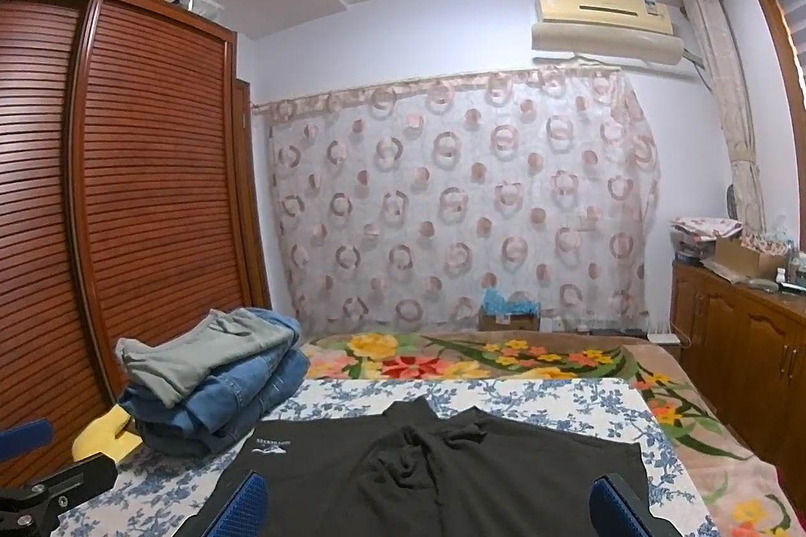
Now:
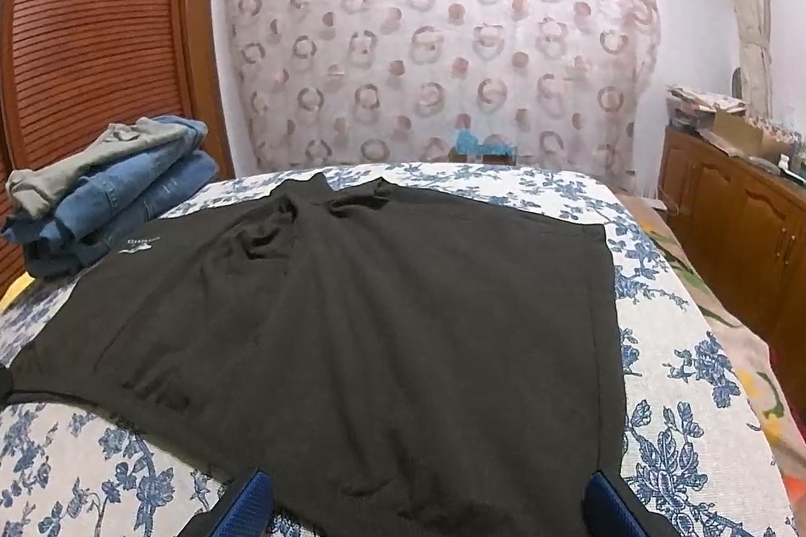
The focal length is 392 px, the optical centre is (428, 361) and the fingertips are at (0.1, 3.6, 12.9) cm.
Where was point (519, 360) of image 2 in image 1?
out of view
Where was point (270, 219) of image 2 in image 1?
[405, 451]
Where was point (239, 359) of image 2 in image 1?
out of view
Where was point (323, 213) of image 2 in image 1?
[444, 446]
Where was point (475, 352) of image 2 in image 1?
out of view
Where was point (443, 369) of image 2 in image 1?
out of view
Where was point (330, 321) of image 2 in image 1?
out of view
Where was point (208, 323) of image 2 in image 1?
out of view
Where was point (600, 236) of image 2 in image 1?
[637, 455]
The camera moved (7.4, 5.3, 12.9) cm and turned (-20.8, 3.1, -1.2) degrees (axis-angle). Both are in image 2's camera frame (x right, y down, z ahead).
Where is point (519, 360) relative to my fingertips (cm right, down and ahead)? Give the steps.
In image 1: out of view, so can't triangulate
Depth ≈ 15.7 cm
Right of the camera = (x - centre x) × depth / focal length = (519 - 428) × 15.7 / 392 = 3.6 cm
Down from the camera = (y - centre y) × depth / focal length = (360 - 361) × 15.7 / 392 = 0.0 cm
Offset = (right, down, depth) - fingertips = (3.6, 0.0, 15.7) - (0.1, 3.6, 12.9) = (3.5, -3.6, 2.8) cm
Would the fingertips close on that exact spot? no
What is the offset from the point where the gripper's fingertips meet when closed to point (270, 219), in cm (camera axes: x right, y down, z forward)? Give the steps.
In image 1: (405, 451)
Lens distortion: too large to triangulate
Depth ≈ 26.4 cm
Right of the camera ≈ -11.9 cm
Down from the camera ≈ -10.7 cm
Offset = (right, down, depth) - fingertips = (-11.9, -10.7, 26.4) - (0.1, 3.6, 12.9) = (-12.0, -14.3, 13.5) cm
Would the fingertips close on that exact spot? no
